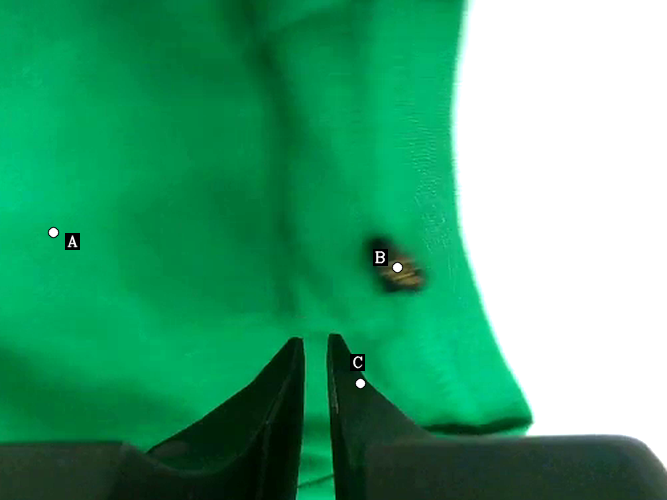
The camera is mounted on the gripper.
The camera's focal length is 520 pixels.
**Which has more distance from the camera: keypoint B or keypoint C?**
keypoint B

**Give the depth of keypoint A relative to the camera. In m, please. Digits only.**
0.14

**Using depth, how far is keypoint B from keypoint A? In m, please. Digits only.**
0.09

